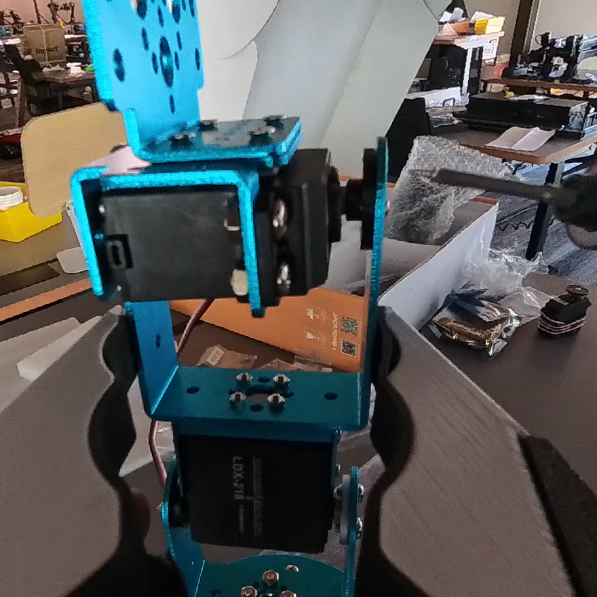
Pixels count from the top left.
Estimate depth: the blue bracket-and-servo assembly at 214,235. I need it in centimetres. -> 9.3
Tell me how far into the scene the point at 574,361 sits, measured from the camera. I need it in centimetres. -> 56.5
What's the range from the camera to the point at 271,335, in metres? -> 0.586
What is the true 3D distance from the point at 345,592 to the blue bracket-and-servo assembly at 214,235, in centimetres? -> 14.2
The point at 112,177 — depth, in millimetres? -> 92
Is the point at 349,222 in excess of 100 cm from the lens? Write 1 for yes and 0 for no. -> 0
